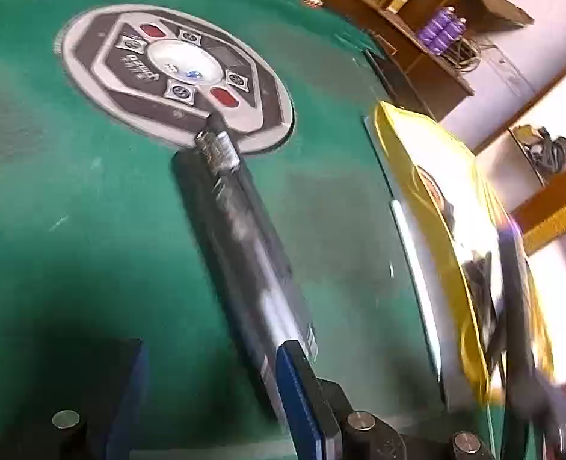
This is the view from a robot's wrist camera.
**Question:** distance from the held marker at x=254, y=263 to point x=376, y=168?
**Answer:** 203 millimetres

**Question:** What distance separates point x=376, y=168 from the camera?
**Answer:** 339 millimetres

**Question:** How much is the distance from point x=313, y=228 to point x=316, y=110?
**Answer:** 147 millimetres

